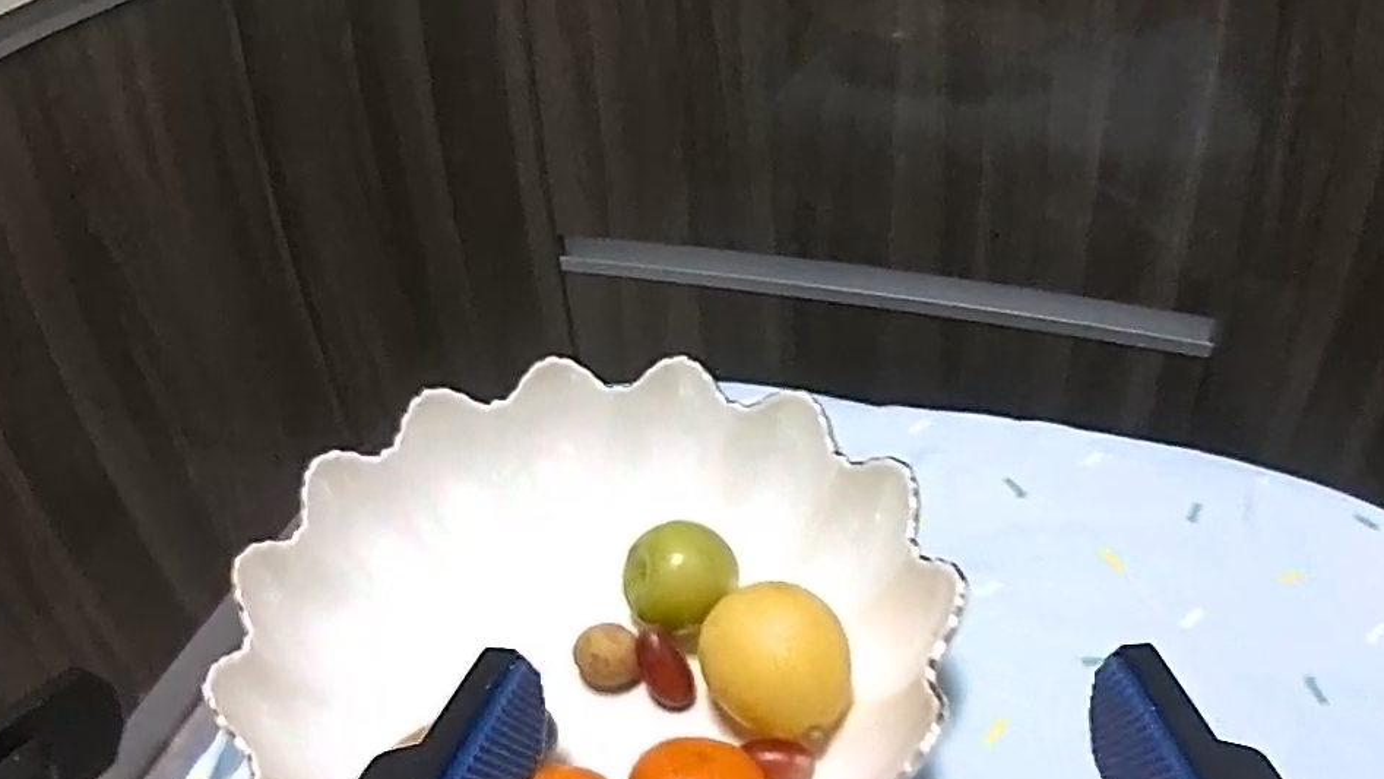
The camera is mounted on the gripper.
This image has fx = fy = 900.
Where, right or left, would the light blue cloth at (1169, 607) be in a top-bottom flipped copy of the picture?
[A] right [B] left
A
Turning the photo upside down by spinning it 180 degrees, on which side would the light blue cloth at (1169, 607) appear, left or right?
[A] right [B] left
B
